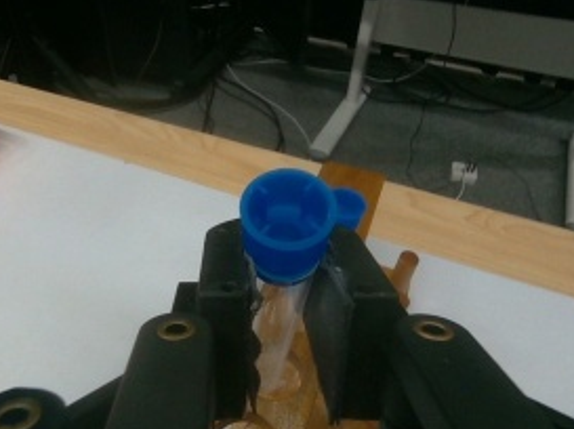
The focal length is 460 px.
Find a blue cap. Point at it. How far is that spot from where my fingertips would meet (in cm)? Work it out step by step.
Where the fingertips would meet: pixel (268, 261), depth ≈ 11.2 cm
Blue cap: pixel (287, 202), depth ≈ 8.3 cm
Forward = object depth - fingertip depth = 8.3 - 11.2 = -2.9 cm
Right of the fingertips ≈ 0.1 cm
Down from the fingertips ≈ -1.2 cm
Straight-line distance = √(forward² + right² + down²) = √((-2.9)² + 0.1² + (-1.2)²) = 3.1 cm
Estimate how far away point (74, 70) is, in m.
1.55
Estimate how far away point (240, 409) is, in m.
0.08
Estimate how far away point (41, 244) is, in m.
0.33
